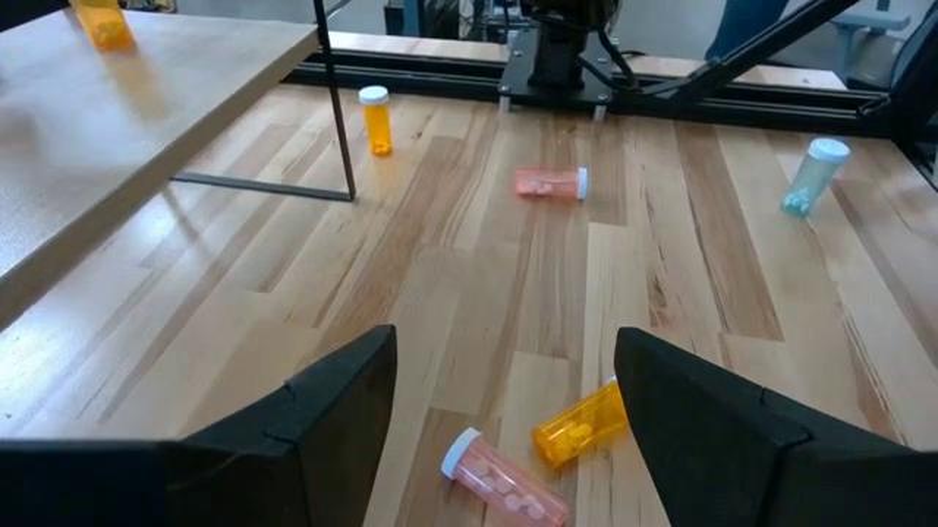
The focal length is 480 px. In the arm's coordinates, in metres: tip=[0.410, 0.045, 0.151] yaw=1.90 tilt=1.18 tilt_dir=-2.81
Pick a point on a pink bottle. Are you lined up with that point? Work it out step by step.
Pink bottle: at (504, 480)
Spot straight below the gripper: below the image
Error right in the image ≈ 0.005 m
Error up in the image ≈ 0.035 m
Image right, in the arm's axes = (cos(yaw), sin(yaw)) = (cos(1.90), sin(1.90)) = (-0.323, 0.946)
Image up, in the arm's axes = (-sin(yaw), cos(yaw)) = (-0.946, -0.323)
Move = error right × image right + error up × image up = 0.005 × (-0.323, 0.946) + 0.035 × (-0.946, -0.323) = (-0.035, -0.007) m
New position = tip + move = (0.410, 0.045) + (-0.035, -0.007) = (0.375, 0.038) m
Distance to move = √((-0.035)² + (-0.007)²) = 0.036 m
Lined up (within 0.02 m)? 0.036 ≥ 0.02, so no
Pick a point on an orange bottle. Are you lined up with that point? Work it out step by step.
Orange bottle: at (582, 425)
Spot straight below the gripper: below the image
Error right in the image ≈ 0.050 m
Error up in the image ≈ 0.068 m
Image right, in the arm's axes = (cos(yaw), sin(yaw)) = (cos(1.90), sin(1.90)) = (-0.323, 0.946)
Image up, in the arm's axes = (-sin(yaw), cos(yaw)) = (-0.946, -0.323)
Move = error right × image right + error up × image up = 0.050 × (-0.323, 0.946) + 0.068 × (-0.946, -0.323) = (-0.080, 0.025) m
New position = tip + move = (0.410, 0.045) + (-0.080, 0.025) = (0.330, 0.070) m
Distance to move = √((-0.080)² + 0.025²) = 0.084 m
Lined up (within 0.02 m)? 0.084 ≥ 0.02, so no
